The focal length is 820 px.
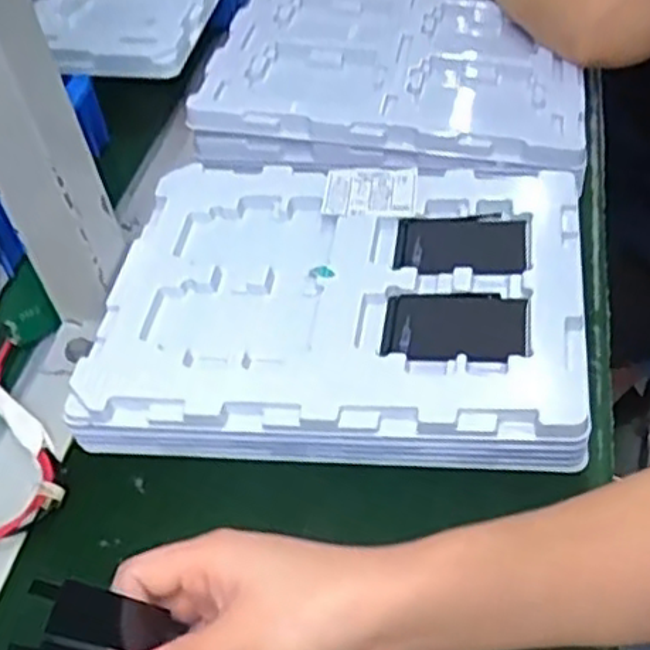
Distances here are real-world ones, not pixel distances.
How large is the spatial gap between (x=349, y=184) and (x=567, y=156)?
0.499 ft

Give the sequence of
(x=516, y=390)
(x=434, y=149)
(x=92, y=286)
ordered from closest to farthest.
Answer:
(x=516, y=390)
(x=92, y=286)
(x=434, y=149)

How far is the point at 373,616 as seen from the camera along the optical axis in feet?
1.005

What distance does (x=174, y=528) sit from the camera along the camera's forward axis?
0.439m

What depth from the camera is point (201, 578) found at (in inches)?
12.85

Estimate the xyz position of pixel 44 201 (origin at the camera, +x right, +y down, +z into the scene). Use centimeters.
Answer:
(-14.6, -6.2, 47.9)

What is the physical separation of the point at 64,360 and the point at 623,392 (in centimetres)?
90.9

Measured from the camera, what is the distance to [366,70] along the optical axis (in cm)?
65.3

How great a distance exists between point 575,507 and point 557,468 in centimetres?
7.5

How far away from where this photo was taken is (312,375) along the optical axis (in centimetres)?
45.4

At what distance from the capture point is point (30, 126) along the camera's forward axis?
44.9 cm

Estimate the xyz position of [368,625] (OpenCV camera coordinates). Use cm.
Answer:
(1.6, 11.6, 30.6)

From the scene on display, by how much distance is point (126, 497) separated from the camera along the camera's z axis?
17.81 inches

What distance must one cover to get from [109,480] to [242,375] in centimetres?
9.1

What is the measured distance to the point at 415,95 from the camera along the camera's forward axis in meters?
0.614

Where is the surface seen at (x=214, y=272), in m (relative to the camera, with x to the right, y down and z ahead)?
(-0.065, -0.029, 0.525)

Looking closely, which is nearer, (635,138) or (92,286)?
(92,286)

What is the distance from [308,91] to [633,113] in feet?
0.956

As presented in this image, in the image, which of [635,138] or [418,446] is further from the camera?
[635,138]

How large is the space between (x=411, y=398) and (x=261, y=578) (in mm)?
146

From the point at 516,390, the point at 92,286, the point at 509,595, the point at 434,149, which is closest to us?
the point at 509,595

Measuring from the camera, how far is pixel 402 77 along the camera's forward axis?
0.633m

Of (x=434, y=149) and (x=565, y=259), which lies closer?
(x=565, y=259)
